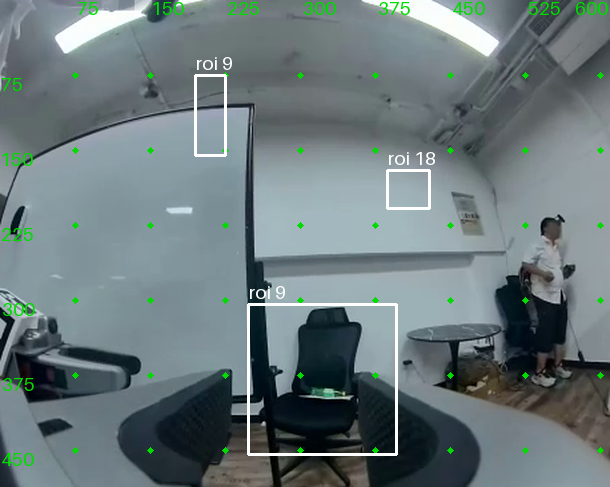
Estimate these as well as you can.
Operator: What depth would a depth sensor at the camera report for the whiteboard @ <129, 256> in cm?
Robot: roughly 42 centimeters
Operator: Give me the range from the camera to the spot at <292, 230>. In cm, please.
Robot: roughly 187 centimeters
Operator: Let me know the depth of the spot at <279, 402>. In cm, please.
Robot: roughly 103 centimeters
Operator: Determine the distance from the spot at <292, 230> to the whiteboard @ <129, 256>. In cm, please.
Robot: roughly 149 centimeters
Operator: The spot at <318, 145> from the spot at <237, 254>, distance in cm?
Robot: roughly 210 centimeters
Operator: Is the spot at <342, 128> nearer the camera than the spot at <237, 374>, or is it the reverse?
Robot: the spot at <237, 374>
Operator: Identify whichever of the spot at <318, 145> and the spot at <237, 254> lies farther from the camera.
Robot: the spot at <318, 145>
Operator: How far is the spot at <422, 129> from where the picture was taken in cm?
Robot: roughly 240 centimeters
